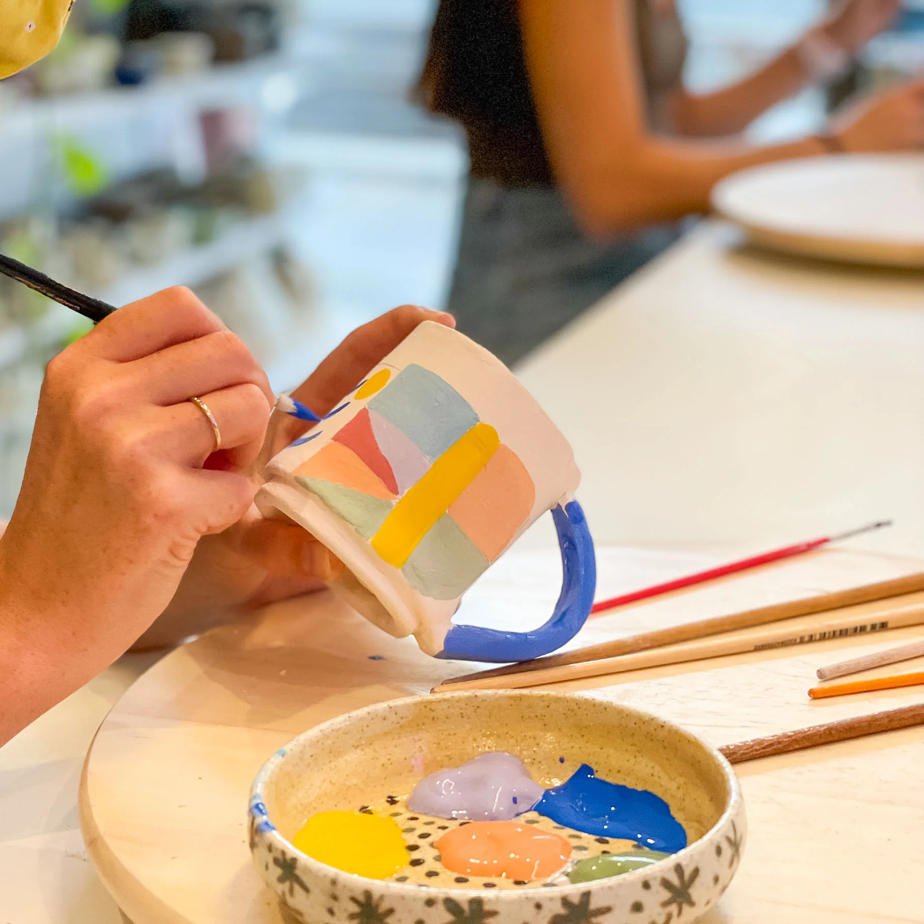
Input: Planning a pinch grasp on the ceramic mug at pixel (436, 495): how wide is it? Roughly is fine.
Output: Roughly 0.09 m
Input: From this vantage point, how far off is the speckled ceramic dish at pixel (499, 916)? Roughly is fine.
Output: Roughly 0.48 m
